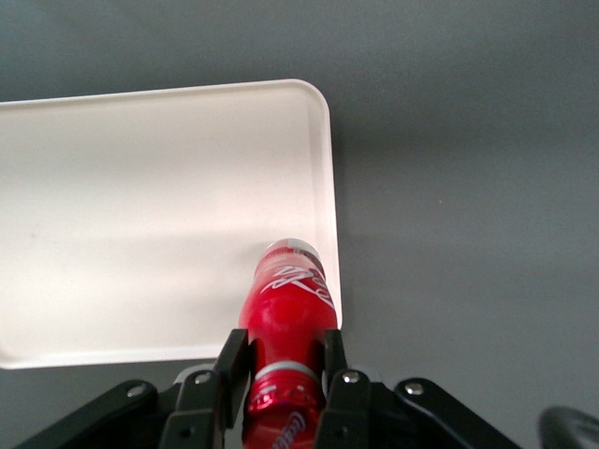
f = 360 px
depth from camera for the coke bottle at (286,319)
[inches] I'd say 5.9 inches.
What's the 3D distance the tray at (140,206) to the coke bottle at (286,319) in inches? My estimate is 10.4 inches.
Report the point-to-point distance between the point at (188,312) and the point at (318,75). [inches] It's about 10.6 inches.
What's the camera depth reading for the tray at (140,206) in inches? Roughly 14.0 inches.
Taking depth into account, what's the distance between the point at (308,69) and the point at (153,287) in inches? That's roughly 10.4 inches.
